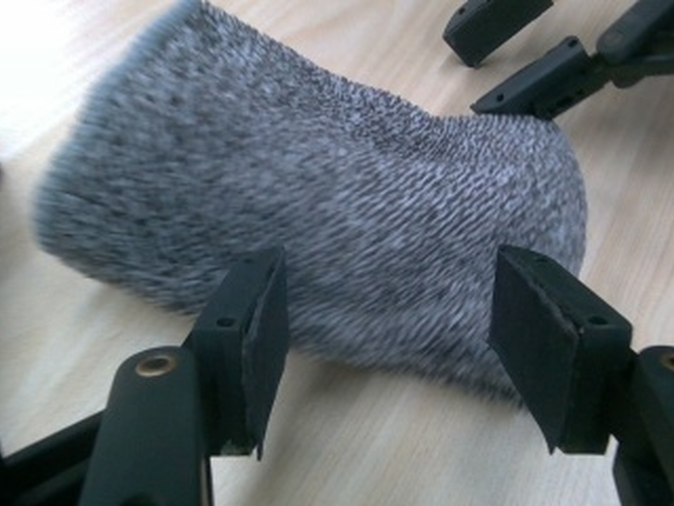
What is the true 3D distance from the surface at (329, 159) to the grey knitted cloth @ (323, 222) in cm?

approx. 1.5cm

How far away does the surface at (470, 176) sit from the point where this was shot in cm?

approx. 11.0cm

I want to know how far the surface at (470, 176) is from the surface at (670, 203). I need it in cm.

approx. 12.4cm

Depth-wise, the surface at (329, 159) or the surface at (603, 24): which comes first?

the surface at (329, 159)

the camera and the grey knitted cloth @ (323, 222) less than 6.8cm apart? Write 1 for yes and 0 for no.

0

